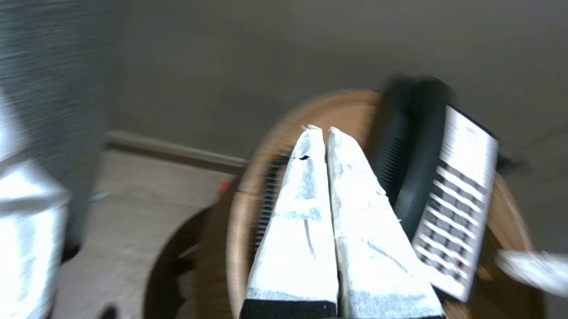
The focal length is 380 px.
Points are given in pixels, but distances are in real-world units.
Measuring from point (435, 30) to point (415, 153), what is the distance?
21.1cm

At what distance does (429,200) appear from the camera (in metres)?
0.38

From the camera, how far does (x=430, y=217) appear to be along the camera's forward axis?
379 mm

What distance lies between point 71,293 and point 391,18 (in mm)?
777

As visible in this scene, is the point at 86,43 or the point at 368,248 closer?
the point at 368,248

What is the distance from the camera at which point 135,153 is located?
870mm

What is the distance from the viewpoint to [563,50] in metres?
0.50

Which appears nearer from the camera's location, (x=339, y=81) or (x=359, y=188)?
(x=359, y=188)

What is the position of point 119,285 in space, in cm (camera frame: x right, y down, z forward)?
(-34.5, 26.3, 79.6)

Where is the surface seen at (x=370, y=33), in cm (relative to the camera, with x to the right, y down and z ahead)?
(11.4, -16.6, 49.3)

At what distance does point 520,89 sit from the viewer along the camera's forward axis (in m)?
0.59

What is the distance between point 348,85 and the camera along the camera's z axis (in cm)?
60.5

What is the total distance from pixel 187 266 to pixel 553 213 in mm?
963

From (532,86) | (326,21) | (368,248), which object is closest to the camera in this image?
(368,248)

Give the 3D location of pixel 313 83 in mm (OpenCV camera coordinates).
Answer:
(48, -121, 602)

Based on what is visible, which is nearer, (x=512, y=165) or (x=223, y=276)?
(x=223, y=276)

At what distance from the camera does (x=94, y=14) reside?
0.33m

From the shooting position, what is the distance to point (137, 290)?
0.81 m

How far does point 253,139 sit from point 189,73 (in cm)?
24.2

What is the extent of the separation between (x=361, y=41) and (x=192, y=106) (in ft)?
1.08

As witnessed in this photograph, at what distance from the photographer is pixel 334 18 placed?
47.4 centimetres

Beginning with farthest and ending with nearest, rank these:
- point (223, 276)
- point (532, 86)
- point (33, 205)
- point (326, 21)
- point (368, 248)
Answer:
point (532, 86)
point (326, 21)
point (223, 276)
point (33, 205)
point (368, 248)
